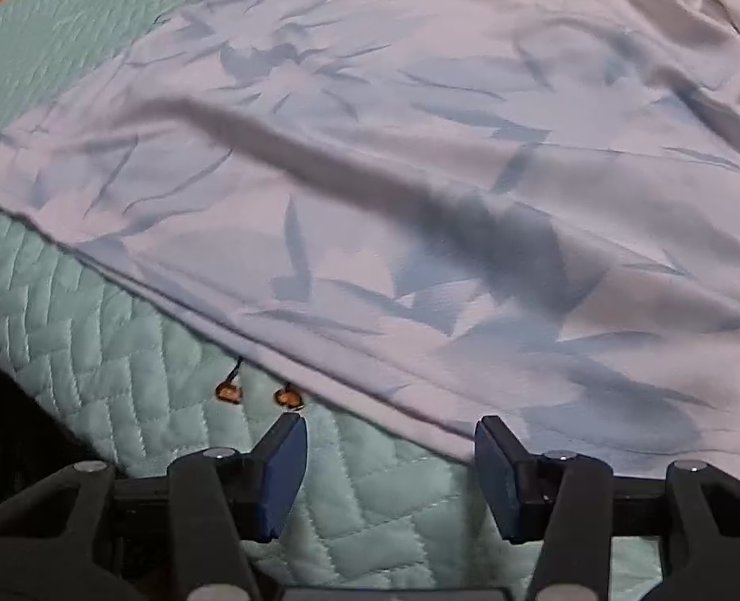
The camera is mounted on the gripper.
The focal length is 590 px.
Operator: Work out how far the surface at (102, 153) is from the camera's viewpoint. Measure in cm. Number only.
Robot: 33.2
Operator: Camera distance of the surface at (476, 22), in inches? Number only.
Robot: 14.3
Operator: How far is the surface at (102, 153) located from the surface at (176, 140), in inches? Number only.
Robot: 2.2
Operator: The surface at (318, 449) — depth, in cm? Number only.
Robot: 18.8
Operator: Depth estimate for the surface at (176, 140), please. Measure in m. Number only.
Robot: 0.320
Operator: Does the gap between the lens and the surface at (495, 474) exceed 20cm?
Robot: No.
